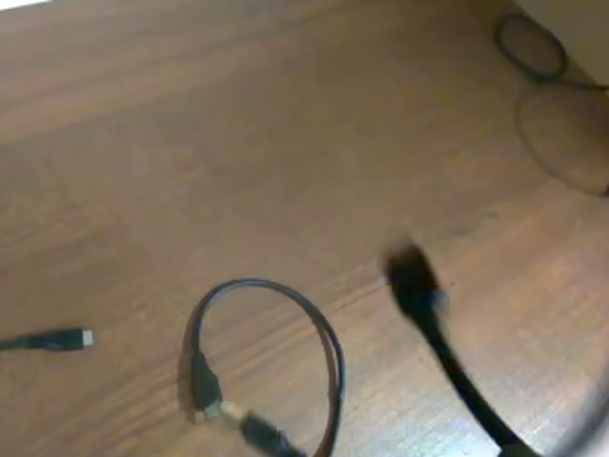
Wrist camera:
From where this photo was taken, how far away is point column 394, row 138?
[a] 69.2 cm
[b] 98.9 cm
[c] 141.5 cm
[a]
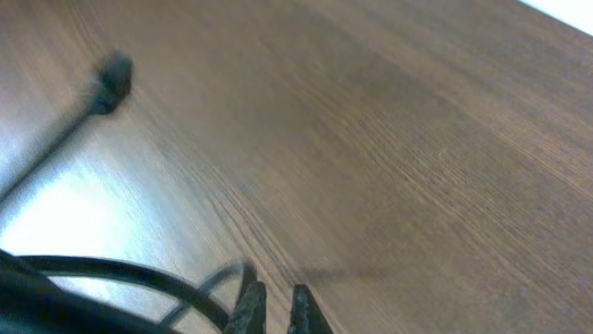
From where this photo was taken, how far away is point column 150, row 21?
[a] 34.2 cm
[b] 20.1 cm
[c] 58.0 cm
[c]
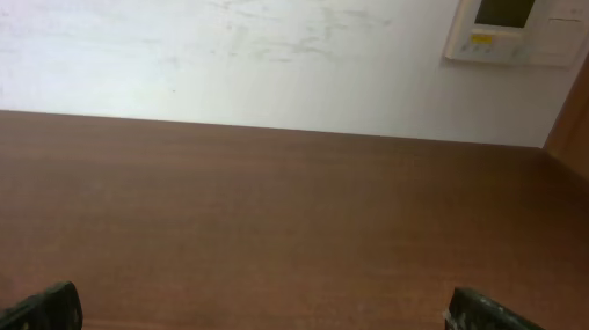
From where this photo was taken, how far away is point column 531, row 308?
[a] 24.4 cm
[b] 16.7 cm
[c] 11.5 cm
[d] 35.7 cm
[d]
